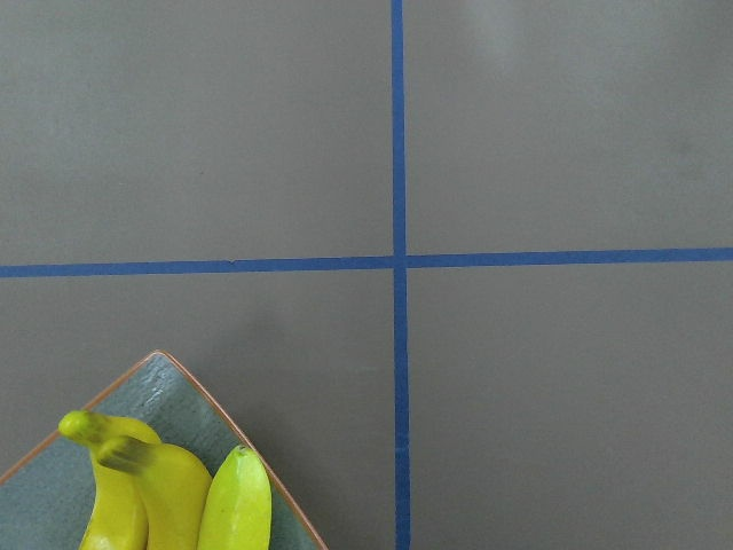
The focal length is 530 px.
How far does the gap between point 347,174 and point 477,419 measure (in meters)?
0.217

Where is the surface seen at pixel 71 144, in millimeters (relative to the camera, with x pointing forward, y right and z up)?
(469, -261, 117)

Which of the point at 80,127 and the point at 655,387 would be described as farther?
the point at 80,127

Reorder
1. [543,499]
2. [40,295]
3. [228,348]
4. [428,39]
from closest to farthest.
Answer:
[543,499] → [228,348] → [40,295] → [428,39]

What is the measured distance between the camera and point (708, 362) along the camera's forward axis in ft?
1.225

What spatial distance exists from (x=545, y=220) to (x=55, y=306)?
397mm

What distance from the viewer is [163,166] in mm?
455

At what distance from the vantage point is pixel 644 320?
1.264ft

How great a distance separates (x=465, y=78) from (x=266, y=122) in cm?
17.4

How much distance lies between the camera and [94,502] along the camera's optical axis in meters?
0.346

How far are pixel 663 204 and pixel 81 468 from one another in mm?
455

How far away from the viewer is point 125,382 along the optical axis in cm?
34.5

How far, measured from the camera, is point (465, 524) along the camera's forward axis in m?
0.360

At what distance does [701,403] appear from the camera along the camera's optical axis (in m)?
0.367

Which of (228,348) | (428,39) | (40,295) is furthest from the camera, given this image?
(428,39)

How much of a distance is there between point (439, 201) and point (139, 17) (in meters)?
0.338

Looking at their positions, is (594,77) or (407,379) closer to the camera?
(407,379)

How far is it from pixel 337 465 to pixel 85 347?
0.219 meters

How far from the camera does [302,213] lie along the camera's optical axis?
0.432 m

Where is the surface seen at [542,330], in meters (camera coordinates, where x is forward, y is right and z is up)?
(0.390, 0.129, -0.039)

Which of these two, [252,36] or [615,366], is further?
[252,36]

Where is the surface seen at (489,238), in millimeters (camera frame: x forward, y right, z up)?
(412, 95, 30)

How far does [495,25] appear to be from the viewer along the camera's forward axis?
0.462 metres
